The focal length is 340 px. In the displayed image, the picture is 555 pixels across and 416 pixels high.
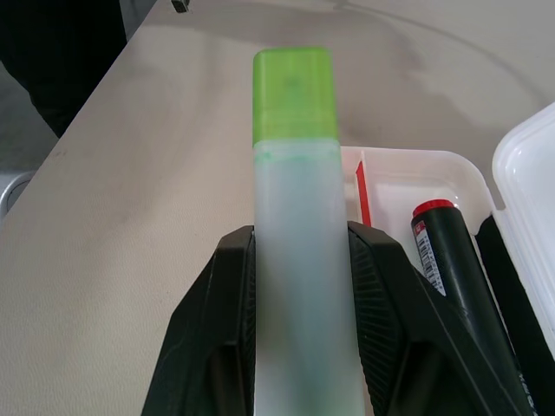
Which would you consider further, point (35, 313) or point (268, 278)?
point (35, 313)

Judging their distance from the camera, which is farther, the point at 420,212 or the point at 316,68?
the point at 420,212

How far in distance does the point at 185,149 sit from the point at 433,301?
0.467 feet

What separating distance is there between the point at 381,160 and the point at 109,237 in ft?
0.43

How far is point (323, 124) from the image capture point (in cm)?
9.4

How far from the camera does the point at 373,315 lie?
0.224 ft

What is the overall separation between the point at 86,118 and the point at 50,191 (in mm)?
51

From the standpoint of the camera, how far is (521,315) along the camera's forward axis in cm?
12.4

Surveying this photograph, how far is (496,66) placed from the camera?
0.23 m

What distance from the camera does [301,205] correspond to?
87mm

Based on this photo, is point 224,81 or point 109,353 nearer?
point 109,353

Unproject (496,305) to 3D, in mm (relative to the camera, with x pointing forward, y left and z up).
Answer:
(136, -90, -39)

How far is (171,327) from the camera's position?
2.47 inches

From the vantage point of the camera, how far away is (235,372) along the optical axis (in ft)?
0.20

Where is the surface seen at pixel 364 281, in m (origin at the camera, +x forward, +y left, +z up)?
(0.074, -0.020, -0.016)

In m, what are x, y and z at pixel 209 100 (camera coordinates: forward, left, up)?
(0.197, 0.037, 0.063)

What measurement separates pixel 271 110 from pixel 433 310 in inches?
2.56

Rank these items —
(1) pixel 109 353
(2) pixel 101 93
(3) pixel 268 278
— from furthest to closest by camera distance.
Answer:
(2) pixel 101 93, (1) pixel 109 353, (3) pixel 268 278

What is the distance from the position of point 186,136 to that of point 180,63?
6.7cm

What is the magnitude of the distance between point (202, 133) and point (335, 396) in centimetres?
14.3

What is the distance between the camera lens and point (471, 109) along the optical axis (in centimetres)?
20.3

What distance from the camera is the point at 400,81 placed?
215 mm

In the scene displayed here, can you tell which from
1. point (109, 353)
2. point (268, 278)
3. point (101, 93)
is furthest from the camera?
point (101, 93)
